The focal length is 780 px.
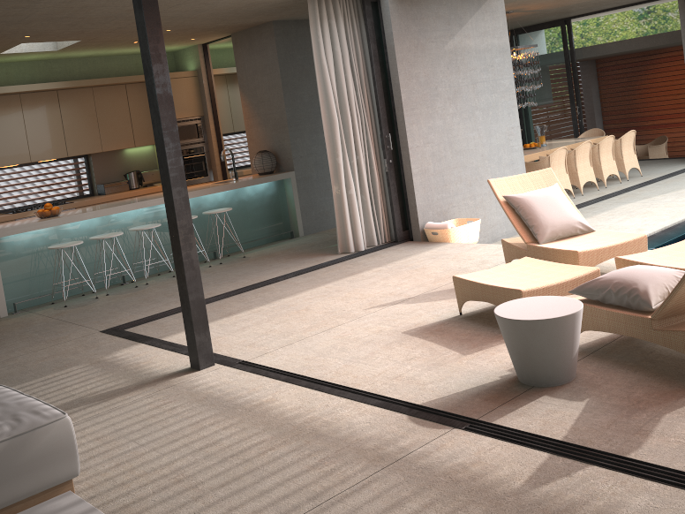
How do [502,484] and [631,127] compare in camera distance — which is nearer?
[502,484]

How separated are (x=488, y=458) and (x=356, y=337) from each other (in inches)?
87.9

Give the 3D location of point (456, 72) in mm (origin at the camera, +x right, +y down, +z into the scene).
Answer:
(1407, -2257, 9453)

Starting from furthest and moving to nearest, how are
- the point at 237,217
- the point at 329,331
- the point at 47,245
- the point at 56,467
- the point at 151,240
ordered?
the point at 237,217 > the point at 151,240 > the point at 47,245 > the point at 329,331 > the point at 56,467

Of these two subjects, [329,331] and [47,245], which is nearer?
[329,331]

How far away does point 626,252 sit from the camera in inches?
247

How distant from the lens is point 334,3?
28.3 ft

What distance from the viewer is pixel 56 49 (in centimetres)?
998

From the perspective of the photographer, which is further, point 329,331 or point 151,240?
point 151,240

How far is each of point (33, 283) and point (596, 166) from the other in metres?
9.20

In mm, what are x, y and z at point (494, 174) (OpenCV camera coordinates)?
(1949, -1060, 10007)

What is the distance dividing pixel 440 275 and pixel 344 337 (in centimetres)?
184

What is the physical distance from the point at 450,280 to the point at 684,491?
4016mm

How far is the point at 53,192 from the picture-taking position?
11176 mm

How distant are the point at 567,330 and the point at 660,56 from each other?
1737 cm

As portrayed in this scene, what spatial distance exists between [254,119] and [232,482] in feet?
26.1

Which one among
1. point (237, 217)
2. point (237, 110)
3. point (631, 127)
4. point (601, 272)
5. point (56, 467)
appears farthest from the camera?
point (631, 127)

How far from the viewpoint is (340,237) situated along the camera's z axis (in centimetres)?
894

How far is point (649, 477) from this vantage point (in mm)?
3210

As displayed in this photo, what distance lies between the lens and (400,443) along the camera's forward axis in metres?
3.81

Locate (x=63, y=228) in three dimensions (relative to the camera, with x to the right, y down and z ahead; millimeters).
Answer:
(-3119, -318, 8628)

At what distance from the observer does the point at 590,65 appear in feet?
67.0

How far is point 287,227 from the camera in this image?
10.7m
